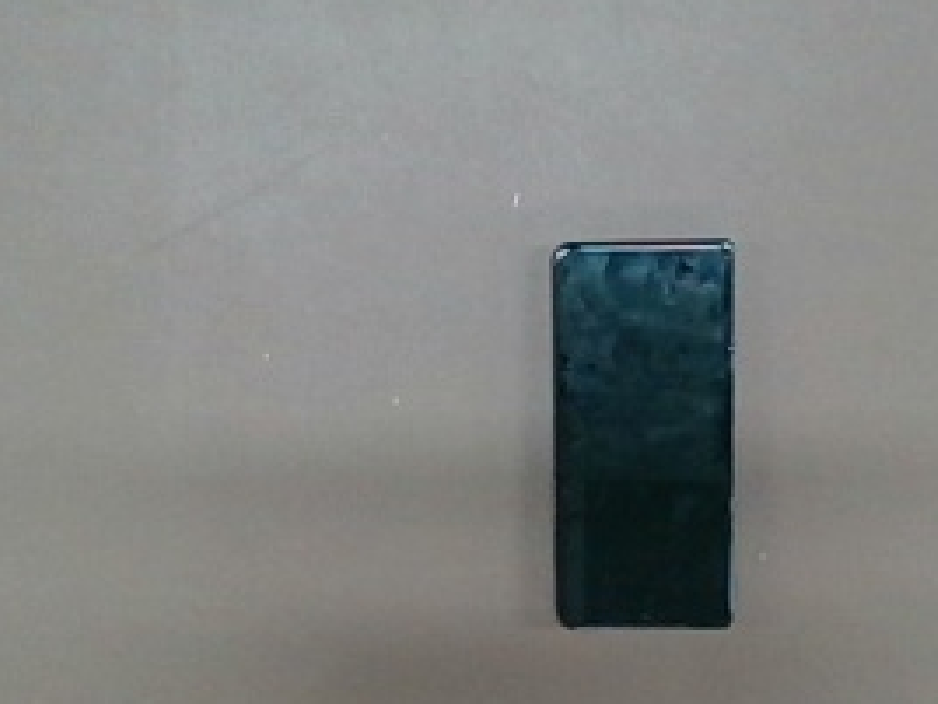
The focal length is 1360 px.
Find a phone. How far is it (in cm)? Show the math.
Pixel: (645, 306)
Edges: (644, 243), (644, 625)
Span in the image = 625 - 243 = 382 px
Real span: about 15.4 cm
Depth = focal length * real span / span in the image = 1360 * 15.4 / 382 = 54.8 cm
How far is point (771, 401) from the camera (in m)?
0.551
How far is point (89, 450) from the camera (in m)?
0.553
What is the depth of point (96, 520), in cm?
55.7
